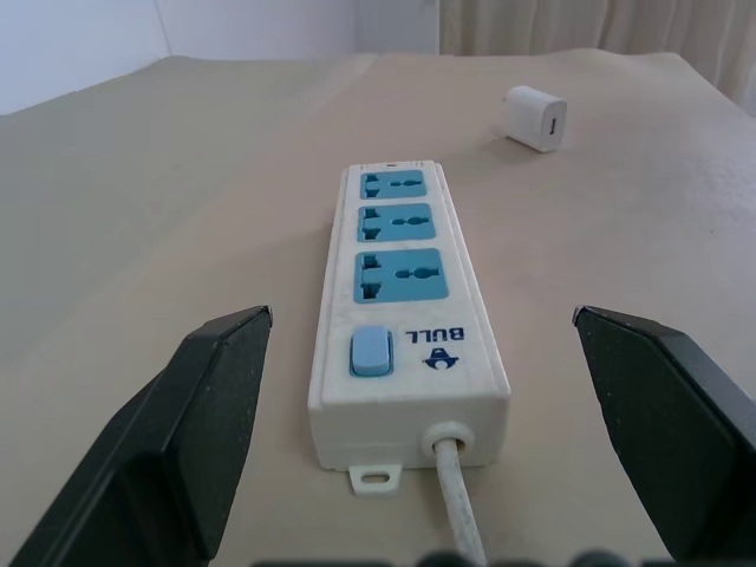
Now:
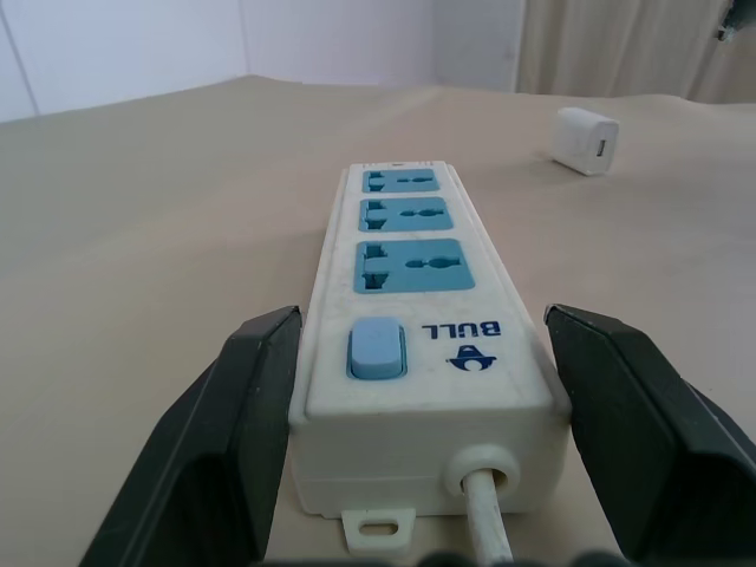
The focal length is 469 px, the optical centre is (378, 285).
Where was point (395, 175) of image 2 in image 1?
[388, 178]
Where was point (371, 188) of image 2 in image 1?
[367, 193]
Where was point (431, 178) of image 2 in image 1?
[420, 182]
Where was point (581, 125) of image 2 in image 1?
[533, 106]
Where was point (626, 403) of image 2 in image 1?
on the gripper
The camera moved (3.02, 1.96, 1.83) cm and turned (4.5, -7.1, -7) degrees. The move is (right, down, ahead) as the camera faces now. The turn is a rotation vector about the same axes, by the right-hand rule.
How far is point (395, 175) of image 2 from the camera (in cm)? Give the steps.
Same point in image 1: (388, 178)
Lens distortion: small
Without the rotation = (388, 178) rotated by (-4.5, 7.1, 7) degrees = (457, 221)
Parallax in x = 457 - 395 = 62 px
Pixels from centre = 457 - 378 = 79 px
Depth = (focal length * move right - pixels from centre * move ahead) / parallax = (469 * 3.02 - 79 * 1.83) / 62 = (1416.38 - 144.57) / 62 = 1271.81 / 62 = 20.5 cm
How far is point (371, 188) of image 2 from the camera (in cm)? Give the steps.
Same point in image 1: (367, 193)
Lens distortion: small
Without the rotation = (367, 193) rotated by (-4.5, 7.1, 7) degrees = (434, 233)
Parallax in x = 434 - 371 = 63 px
Pixels from centre = 434 - 378 = 56 px
Depth = (focal length * move right - pixels from centre * move ahead) / parallax = (469 * 3.02 - 56 * 1.83) / 63 = (1416.38 - 102.48) / 63 = 1313.9 / 63 = 20.9 cm
